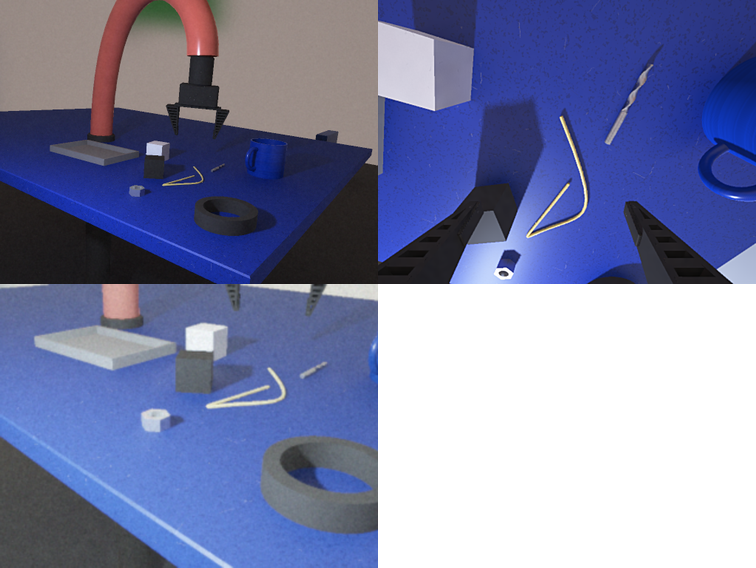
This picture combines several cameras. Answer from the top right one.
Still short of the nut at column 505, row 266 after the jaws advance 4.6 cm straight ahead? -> Yes.
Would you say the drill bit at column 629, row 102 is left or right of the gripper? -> right
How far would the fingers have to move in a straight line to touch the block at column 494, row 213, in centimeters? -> 9.4
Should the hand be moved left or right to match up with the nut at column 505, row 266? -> left
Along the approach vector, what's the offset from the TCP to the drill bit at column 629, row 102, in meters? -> 0.083
